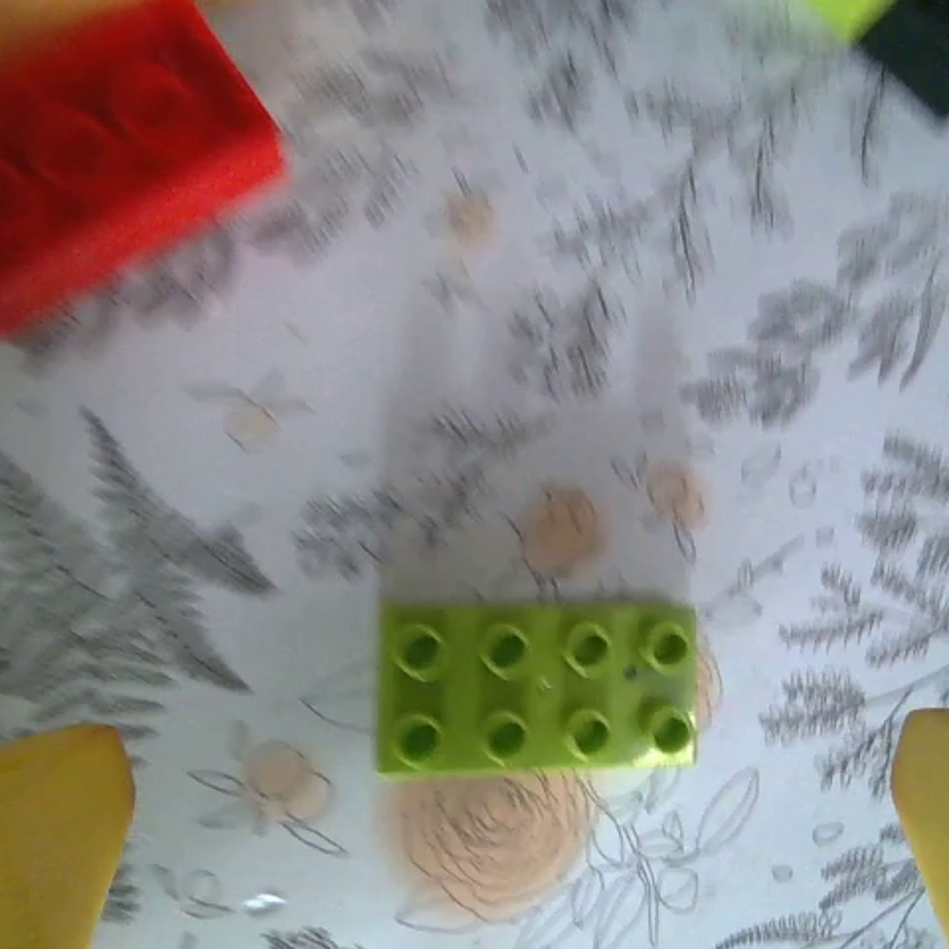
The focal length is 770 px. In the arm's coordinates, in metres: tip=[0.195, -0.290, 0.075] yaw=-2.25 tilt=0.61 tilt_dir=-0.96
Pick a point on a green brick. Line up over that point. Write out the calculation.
Green brick: at (538, 687)
Spot straight below the gripper: (455, 696)
Error right in the picture ~ 0.016 m
Error up in the picture ~ 0.001 m
Picture right, in the arm's axes = (cos(yaw), sin(yaw)) = (cos(-2.25), sin(-2.25)) = (-0.628, -0.778)
Picture up, in the arm's axes = (-sin(yaw), cos(yaw)) = (0.778, -0.628)
Move = error right * picture right + error up * picture up = 0.016 * (-0.628, -0.778) + 0.001 * (0.778, -0.628) = (-0.009, -0.013) m
New position = tip + move = (0.195, -0.290) + (-0.009, -0.013) = (0.186, -0.303) m
Length of the move = sqrt((-0.009)**2 + (-0.013)**2) = 0.016 m
Lined up to begin with (within 0.02 m)? 0.016 < 0.02, so yes
